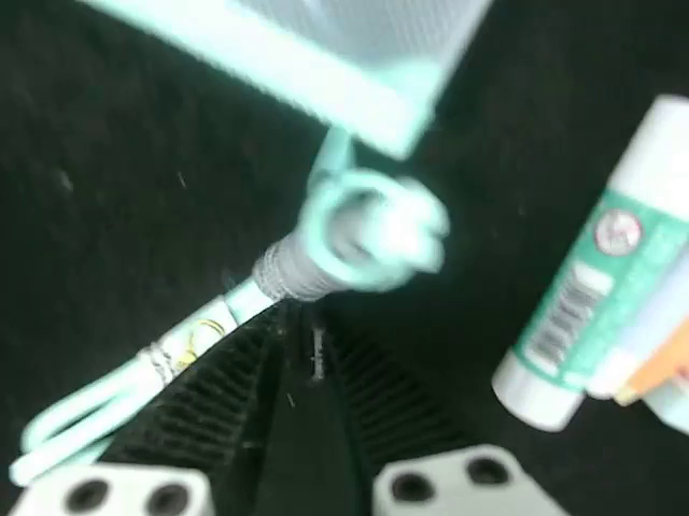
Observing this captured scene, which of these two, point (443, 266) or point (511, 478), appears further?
point (443, 266)

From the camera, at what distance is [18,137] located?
0.127m

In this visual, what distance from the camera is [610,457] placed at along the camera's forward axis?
0.156 metres

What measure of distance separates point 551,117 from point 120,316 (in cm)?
13.1

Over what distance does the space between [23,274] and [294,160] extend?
0.086m

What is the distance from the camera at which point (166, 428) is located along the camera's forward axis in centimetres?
8.8

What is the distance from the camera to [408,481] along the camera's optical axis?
0.077 metres

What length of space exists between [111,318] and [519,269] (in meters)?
0.119

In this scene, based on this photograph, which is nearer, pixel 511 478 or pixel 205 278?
pixel 511 478

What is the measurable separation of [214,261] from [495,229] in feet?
0.258

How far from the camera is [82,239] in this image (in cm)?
13.6

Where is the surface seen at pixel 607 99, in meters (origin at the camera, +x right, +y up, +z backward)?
(0.062, 0.039, -0.118)

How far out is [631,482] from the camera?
0.524 ft

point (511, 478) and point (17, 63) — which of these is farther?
point (17, 63)

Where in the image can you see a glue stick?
(587, 291)

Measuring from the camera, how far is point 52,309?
14.4 cm

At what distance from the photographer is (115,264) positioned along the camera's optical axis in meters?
0.139

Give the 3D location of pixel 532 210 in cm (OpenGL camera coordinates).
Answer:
(4.7, 1.3, -12.9)
